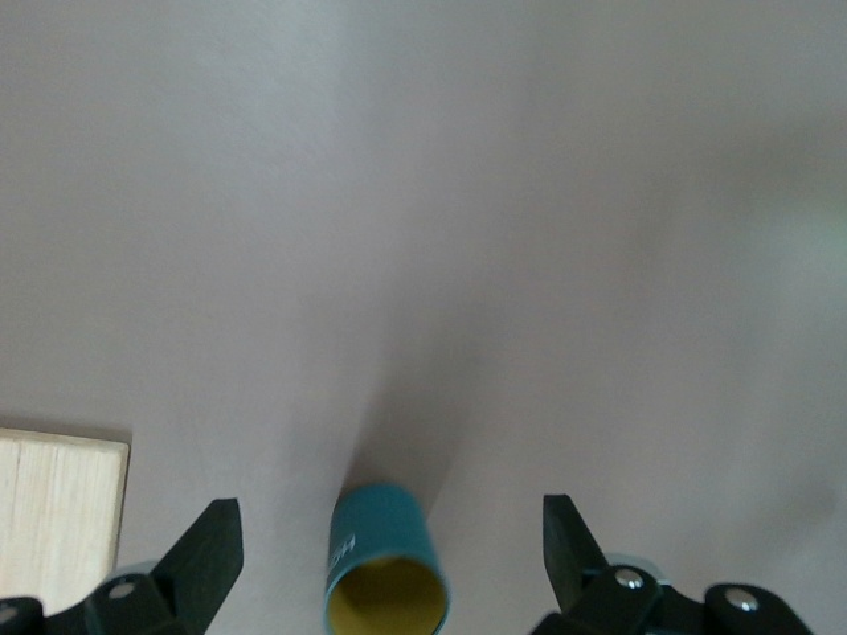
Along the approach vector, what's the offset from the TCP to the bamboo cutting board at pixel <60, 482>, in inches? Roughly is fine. 7 inches.
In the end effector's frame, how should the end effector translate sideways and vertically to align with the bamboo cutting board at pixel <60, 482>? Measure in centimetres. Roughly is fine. 24 centimetres to the left, 7 centimetres down.
